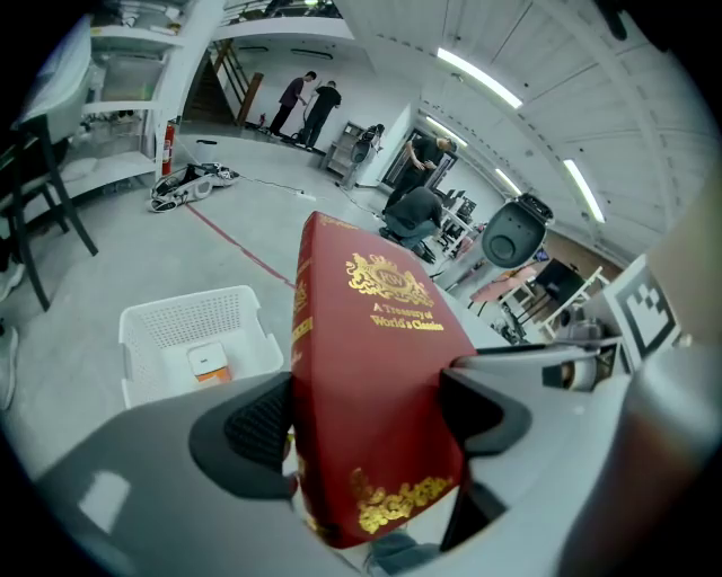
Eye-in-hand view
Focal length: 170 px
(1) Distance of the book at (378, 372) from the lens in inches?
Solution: 4.0 inches
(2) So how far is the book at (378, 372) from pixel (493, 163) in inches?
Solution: 220.6 inches
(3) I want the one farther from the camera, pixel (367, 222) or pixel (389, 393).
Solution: pixel (367, 222)
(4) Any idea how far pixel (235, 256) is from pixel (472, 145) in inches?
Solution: 217.8 inches
